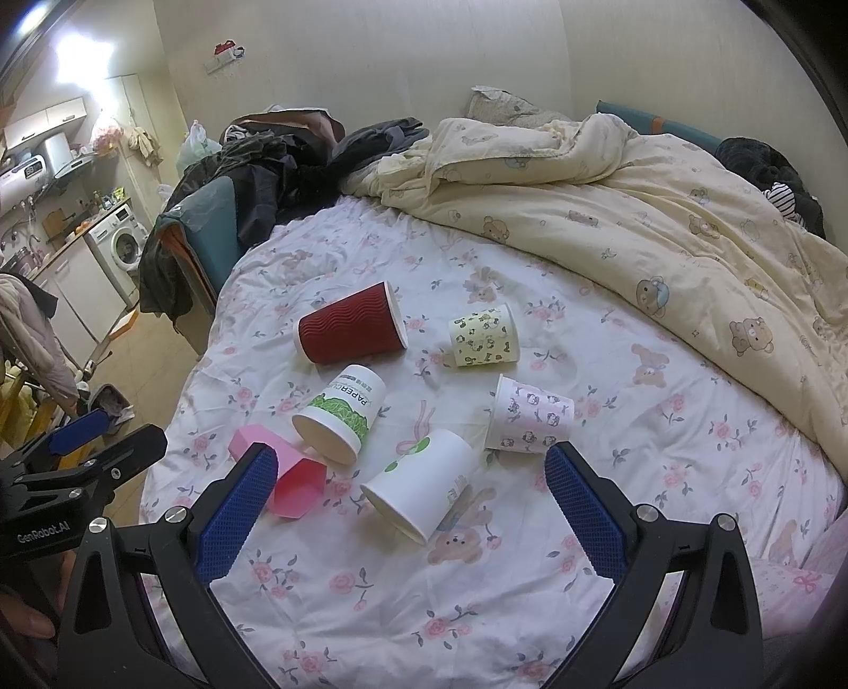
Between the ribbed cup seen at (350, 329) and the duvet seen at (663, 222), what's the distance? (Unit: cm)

About 54.0 centimeters.

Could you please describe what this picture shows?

A gripper with blue pads is open over a bed with a floral sheet, where several cups lie on their sides near a rumpled cream duvet, with a washing machine and cabinets visible off to the left.

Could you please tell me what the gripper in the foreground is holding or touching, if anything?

The gripper doesn't appear to be holding anything.

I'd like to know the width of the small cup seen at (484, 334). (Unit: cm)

I'd say 7.0 centimeters.

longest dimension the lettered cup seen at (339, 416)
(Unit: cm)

Around 9.4 centimeters long.

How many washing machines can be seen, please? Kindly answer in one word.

One

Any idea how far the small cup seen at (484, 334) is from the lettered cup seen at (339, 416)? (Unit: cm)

They're about 16.6 centimeters apart.

